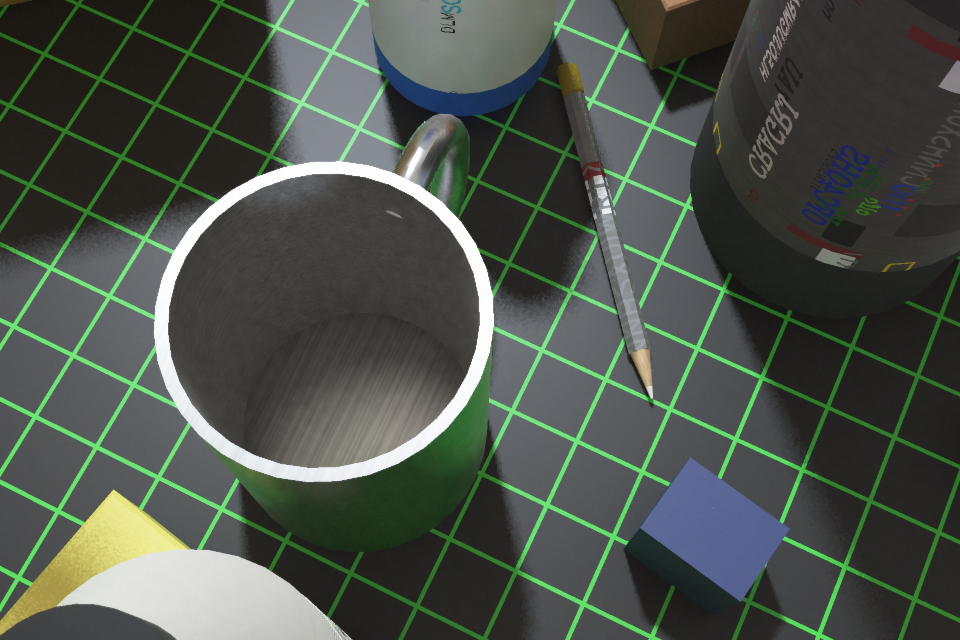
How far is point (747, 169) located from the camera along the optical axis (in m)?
0.338

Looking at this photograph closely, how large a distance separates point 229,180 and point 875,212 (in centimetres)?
20.0

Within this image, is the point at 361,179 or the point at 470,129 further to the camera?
the point at 470,129

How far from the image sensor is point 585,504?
36.4cm

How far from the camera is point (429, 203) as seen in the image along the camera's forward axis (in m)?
0.284

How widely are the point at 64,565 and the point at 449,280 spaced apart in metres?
0.123

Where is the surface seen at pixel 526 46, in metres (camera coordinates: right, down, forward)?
(0.014, -0.084, 0.378)

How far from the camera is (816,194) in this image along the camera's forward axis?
31.7 cm

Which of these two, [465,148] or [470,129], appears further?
[470,129]

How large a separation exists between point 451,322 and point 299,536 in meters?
0.076

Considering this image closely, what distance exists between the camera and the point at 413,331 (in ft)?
1.236

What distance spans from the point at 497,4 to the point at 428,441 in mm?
141

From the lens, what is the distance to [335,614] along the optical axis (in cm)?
35.3

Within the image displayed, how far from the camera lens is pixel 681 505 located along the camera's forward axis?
32.7 cm

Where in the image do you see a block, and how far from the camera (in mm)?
(706, 539), 324 mm

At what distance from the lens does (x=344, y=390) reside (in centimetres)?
37.0

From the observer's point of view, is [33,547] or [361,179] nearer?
[361,179]

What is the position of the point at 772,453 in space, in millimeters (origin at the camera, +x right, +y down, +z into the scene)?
(87, 40, 370)
